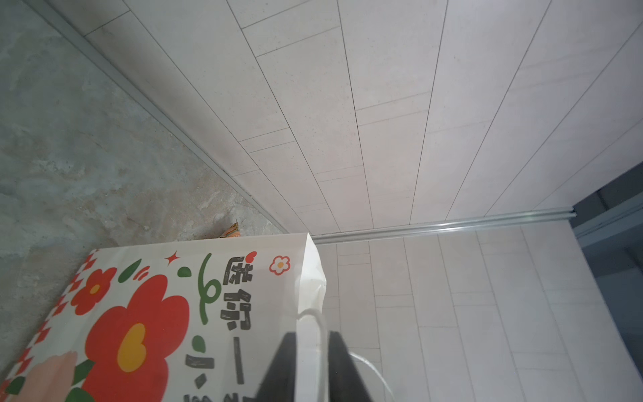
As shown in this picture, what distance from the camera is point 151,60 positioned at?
33.9 cm

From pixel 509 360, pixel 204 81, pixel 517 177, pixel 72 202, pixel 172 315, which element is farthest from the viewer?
pixel 509 360

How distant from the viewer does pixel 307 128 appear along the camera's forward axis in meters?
0.46

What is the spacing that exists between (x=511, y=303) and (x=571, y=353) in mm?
164

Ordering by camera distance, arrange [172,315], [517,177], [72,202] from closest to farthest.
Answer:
[172,315] < [72,202] < [517,177]

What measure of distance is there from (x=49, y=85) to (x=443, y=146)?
25.24 inches

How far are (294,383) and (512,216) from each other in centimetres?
101.9

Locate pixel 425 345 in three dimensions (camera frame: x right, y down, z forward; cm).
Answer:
(38.2, 40.8, 74.4)

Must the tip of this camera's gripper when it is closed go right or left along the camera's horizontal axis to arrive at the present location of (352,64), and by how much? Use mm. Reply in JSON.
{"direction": "right", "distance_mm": 65}

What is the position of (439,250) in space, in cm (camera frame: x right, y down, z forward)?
(48.6, 13.0, 84.1)

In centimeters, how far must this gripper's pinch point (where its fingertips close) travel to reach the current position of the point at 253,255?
10.5

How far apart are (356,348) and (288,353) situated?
33.34 inches

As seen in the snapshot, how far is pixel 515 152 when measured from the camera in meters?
0.52

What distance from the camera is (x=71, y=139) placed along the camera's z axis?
0.865 ft

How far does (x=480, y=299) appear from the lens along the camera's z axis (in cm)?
74.7

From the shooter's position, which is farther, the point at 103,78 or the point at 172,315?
the point at 103,78

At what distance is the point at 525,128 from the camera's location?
1.485ft

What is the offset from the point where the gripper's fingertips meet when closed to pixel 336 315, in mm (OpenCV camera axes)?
(99, 314, 766)

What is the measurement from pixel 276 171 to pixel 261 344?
477 mm

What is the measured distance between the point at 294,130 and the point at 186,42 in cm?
21.4

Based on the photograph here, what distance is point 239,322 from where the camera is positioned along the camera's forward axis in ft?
0.52

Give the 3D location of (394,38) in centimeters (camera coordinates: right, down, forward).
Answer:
(11.7, -23.2, 31.6)

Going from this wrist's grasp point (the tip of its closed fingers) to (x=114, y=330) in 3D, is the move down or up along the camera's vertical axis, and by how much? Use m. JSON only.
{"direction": "down", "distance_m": 0.040}

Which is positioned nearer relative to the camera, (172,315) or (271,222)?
(172,315)

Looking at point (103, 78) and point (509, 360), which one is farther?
point (509, 360)

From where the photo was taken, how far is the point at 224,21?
30.0 cm

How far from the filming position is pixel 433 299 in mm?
786
